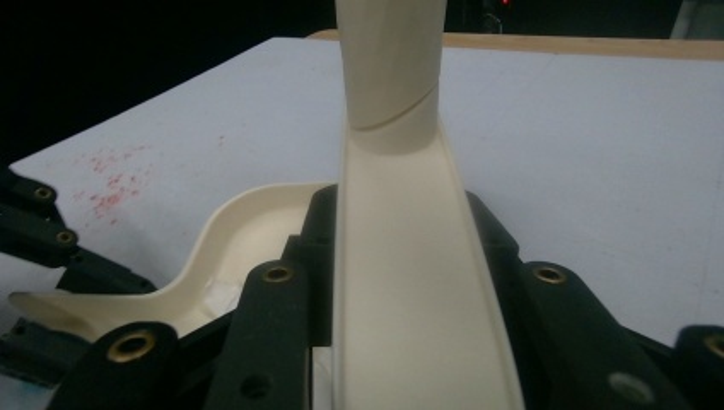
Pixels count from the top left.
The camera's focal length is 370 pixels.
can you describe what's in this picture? black gripper fingers are holding a cream-colored plastic piece over a pale tabletop, with a curved cream scoop-like object to the left and some small red specks on the table.
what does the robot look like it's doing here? it seems to be cleaning up a tabletop with a cream-colored tool.
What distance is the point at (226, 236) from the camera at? About 7.6 inches
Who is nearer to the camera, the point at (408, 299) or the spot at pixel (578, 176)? The point at (408, 299)
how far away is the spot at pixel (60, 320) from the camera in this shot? About 6.1 inches
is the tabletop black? no, it's a pale whitish color.
